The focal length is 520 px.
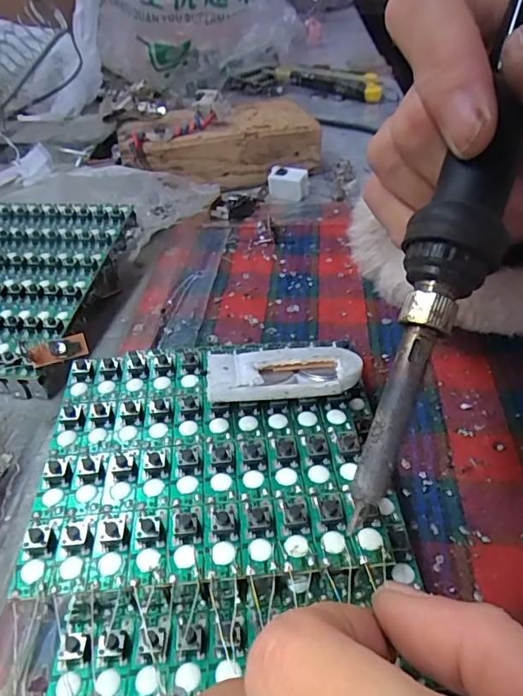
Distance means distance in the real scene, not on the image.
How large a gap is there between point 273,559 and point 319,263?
20.4cm

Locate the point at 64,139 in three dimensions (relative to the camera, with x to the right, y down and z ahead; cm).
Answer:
(-16.7, -17.6, 44.8)

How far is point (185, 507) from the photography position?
141 millimetres

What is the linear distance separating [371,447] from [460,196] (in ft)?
0.210

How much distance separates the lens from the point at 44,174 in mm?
403

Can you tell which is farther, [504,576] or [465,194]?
[504,576]

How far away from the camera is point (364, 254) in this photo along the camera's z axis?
0.259 metres

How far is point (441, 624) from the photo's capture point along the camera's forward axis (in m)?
0.098

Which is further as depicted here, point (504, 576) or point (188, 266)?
point (188, 266)

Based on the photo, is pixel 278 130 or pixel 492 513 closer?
pixel 492 513

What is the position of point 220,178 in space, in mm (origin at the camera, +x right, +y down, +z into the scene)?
(-30, -123, 384)

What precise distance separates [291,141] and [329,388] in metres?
0.278

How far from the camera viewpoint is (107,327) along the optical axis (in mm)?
262

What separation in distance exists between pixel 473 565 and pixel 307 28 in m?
0.914

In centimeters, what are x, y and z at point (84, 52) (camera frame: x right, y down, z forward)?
(-18.4, -30.7, 55.5)

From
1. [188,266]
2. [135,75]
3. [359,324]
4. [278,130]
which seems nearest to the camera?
[359,324]

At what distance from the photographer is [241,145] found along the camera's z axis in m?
0.377

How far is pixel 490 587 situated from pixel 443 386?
3.45 inches

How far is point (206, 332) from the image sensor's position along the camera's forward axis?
251 millimetres

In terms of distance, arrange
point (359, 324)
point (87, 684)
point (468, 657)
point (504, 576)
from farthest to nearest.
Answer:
point (359, 324) → point (504, 576) → point (87, 684) → point (468, 657)

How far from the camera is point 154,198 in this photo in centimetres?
30.5

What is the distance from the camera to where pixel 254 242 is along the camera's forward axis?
321 mm

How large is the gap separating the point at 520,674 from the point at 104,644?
0.304 ft
